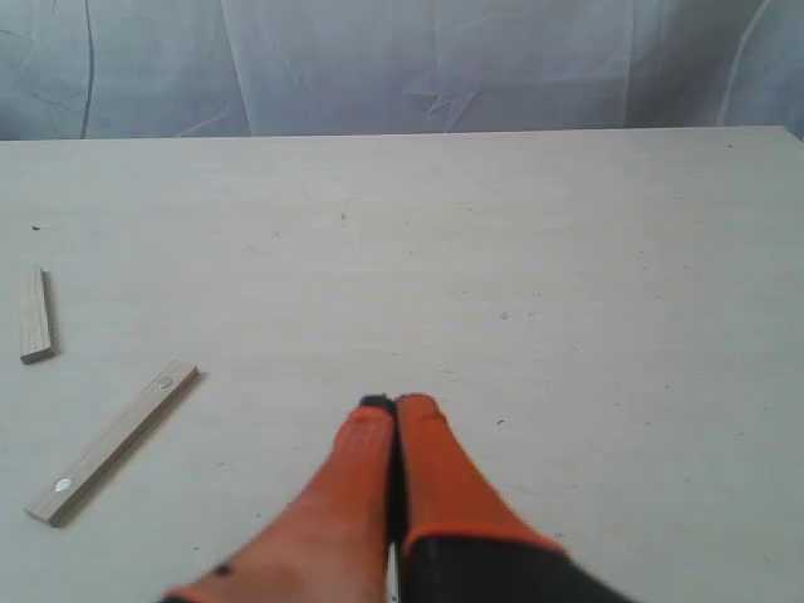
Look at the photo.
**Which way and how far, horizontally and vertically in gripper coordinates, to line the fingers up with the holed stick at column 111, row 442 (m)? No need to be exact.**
left by 0.15 meters; down by 0.13 meters

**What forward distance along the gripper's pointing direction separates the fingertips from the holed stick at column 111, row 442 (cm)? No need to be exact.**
18 centimeters

